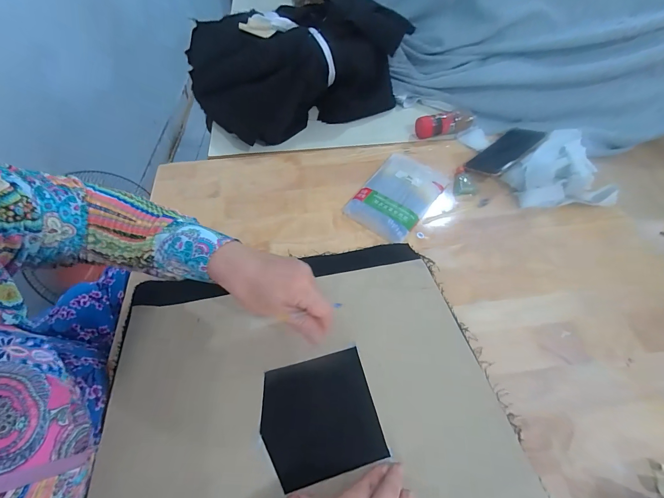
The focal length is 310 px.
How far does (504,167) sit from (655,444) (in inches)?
16.23

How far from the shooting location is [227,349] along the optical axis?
1.216 feet

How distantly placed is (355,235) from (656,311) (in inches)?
16.76

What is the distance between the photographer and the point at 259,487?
0.306 m

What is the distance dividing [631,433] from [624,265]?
24.3 cm

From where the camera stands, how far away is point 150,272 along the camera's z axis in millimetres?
338

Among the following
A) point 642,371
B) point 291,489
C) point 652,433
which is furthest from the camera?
point 642,371

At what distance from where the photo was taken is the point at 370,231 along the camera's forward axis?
496 millimetres

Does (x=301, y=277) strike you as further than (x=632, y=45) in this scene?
No

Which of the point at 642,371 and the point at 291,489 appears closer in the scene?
the point at 291,489

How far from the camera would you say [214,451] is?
12.51 inches

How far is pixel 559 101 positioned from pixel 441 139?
0.800 feet

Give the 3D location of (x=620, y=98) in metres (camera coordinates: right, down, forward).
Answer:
(0.546, -0.286, 0.591)

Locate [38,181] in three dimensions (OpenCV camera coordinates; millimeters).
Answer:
(-257, -59, 273)

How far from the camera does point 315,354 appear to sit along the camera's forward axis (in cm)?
37.3

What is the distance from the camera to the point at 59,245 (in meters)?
0.286

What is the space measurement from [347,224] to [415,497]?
35.0 centimetres

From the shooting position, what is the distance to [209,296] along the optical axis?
1.353ft

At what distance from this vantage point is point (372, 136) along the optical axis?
2.056ft

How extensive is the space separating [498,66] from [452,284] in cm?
48.0

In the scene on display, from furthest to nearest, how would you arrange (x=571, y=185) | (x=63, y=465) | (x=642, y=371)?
1. (x=571, y=185)
2. (x=642, y=371)
3. (x=63, y=465)

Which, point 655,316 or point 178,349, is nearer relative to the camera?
point 178,349

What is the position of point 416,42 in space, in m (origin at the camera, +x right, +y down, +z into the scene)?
(0.183, -0.446, 0.672)
